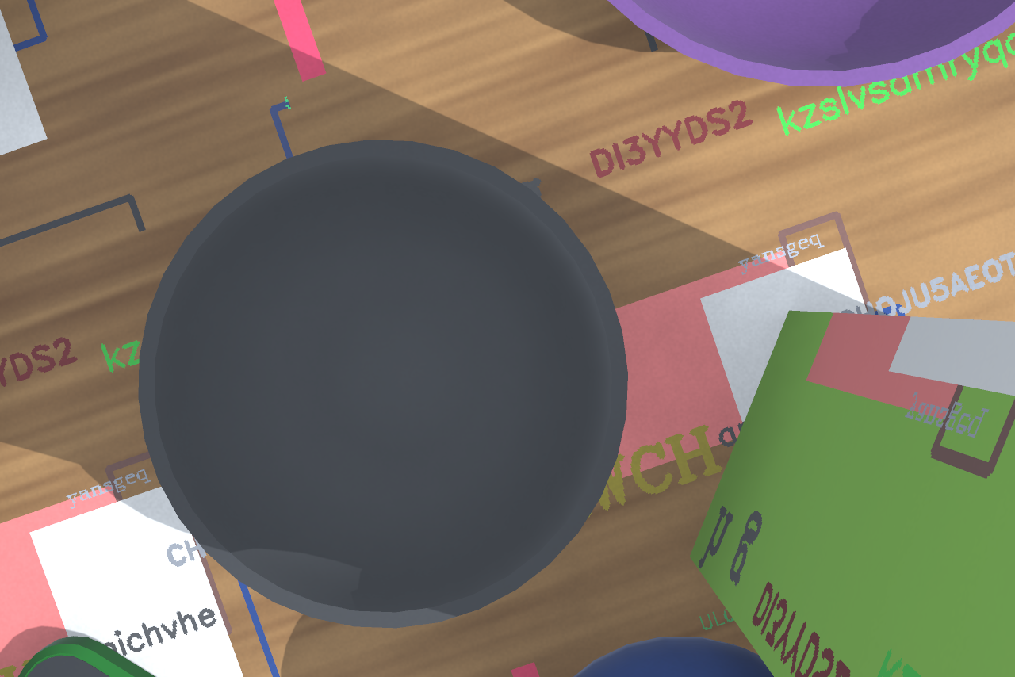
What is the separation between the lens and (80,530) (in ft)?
0.754

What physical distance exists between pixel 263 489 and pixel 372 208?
0.061m

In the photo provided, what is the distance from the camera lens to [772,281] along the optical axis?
228mm

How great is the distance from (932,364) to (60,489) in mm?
178

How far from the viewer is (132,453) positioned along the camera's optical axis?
22.9 cm

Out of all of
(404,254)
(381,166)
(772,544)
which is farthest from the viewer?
(404,254)

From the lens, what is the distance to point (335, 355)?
0.224m

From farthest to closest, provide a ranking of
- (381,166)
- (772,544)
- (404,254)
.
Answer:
(404,254), (381,166), (772,544)

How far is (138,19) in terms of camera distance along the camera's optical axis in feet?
0.740

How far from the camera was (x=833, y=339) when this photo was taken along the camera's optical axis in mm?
190

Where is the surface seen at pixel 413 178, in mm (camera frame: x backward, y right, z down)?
(-206, -18, -31)

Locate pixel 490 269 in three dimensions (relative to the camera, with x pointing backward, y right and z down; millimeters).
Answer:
(-220, -4, -14)

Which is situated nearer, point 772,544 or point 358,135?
point 772,544

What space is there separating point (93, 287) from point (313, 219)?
0.053 metres

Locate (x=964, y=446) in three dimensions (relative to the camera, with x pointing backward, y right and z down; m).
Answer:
(-0.126, 0.054, 0.013)

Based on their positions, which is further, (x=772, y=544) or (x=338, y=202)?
(x=338, y=202)

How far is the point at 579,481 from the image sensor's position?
20.4 centimetres

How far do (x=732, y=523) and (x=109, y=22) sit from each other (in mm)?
165

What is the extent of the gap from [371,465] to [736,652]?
0.083m

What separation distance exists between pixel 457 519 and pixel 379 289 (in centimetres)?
5.1

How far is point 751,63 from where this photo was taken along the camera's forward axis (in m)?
0.199

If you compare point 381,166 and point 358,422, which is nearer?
point 381,166

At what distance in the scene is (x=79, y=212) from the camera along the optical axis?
8.94 inches
